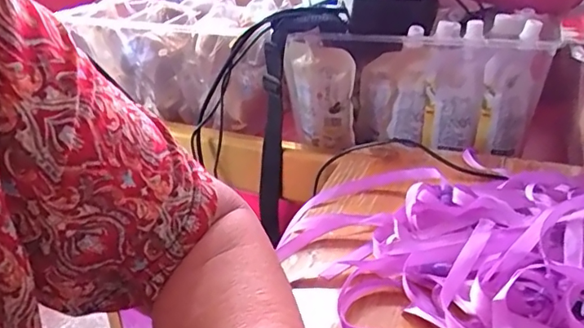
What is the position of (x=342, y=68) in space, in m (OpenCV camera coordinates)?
(0.055, -0.103, 0.570)

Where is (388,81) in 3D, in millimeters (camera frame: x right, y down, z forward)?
(103, -88, 563)

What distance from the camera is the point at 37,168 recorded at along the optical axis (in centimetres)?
20.6

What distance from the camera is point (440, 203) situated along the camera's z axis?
0.381 m

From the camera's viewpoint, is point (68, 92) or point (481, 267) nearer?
point (68, 92)

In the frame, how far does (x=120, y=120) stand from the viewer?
237mm

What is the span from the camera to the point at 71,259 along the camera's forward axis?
231mm

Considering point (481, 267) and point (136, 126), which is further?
point (481, 267)

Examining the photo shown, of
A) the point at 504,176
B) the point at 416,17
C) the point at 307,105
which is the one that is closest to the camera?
the point at 504,176

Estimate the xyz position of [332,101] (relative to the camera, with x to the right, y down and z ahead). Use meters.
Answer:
(0.045, -0.070, 0.597)

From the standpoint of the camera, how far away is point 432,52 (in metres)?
0.548

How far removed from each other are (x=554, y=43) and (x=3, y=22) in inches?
18.30

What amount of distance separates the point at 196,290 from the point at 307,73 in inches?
15.64

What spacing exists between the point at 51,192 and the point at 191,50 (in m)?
0.513

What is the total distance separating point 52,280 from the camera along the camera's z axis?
0.779 ft

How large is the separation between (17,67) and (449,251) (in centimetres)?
25.8

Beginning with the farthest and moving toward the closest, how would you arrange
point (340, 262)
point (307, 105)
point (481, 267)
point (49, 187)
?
point (307, 105) > point (340, 262) > point (481, 267) > point (49, 187)

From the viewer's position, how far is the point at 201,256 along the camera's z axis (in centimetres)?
26.0

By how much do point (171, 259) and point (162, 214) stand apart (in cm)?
2.6

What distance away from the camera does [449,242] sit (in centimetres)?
33.7

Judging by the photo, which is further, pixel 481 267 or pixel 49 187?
pixel 481 267

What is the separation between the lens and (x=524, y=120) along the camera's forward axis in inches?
21.41

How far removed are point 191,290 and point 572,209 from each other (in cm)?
24.9
